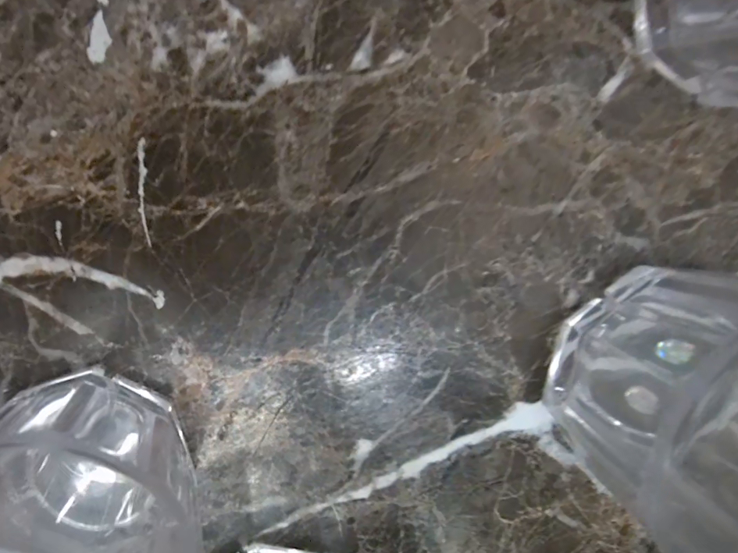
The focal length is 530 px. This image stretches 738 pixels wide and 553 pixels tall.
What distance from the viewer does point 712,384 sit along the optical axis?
13.6 cm

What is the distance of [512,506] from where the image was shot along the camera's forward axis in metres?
0.196

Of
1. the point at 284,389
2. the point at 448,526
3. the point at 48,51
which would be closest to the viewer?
the point at 48,51

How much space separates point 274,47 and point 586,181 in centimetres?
9.7

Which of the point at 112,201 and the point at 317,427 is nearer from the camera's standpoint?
the point at 112,201

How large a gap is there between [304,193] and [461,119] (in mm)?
47

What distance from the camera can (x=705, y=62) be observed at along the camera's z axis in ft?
0.546

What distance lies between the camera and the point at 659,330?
0.159 metres

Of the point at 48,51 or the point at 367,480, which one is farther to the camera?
the point at 367,480

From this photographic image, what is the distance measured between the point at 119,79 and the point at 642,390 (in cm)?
15.4

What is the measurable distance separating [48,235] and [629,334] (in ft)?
0.540

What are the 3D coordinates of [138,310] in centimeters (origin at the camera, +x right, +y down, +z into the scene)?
(-6.9, 0.9, 14.7)

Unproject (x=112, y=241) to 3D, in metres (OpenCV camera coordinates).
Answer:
(-0.074, -0.010, 0.141)

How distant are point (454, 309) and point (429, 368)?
0.75 inches

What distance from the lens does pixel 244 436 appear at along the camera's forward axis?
0.538 ft

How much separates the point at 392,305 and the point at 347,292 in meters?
0.015

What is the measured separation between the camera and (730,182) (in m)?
0.190

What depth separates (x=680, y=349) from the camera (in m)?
0.149

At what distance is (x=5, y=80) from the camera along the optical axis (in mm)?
126

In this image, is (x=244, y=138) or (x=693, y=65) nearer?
(x=244, y=138)

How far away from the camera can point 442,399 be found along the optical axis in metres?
0.180

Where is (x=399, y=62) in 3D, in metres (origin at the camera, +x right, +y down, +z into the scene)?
(0.006, -0.053, 0.155)

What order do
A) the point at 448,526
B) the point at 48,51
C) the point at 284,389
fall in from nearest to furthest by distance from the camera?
the point at 48,51, the point at 284,389, the point at 448,526
